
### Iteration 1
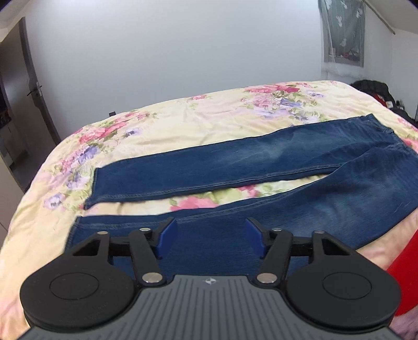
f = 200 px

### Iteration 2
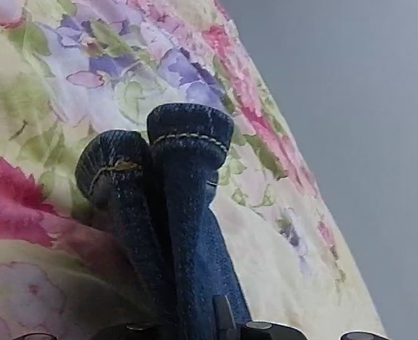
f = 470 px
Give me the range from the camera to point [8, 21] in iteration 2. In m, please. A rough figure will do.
Approx. 0.23 metres.

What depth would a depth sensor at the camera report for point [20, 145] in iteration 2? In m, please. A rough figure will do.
Approx. 0.21 metres.

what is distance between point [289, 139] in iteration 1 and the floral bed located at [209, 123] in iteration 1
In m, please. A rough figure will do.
Approx. 0.29 metres.

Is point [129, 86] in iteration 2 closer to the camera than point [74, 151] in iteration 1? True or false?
True.

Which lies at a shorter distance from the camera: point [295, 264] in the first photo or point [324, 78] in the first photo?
Point [295, 264] in the first photo.

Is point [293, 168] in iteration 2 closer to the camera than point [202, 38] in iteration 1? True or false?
True.

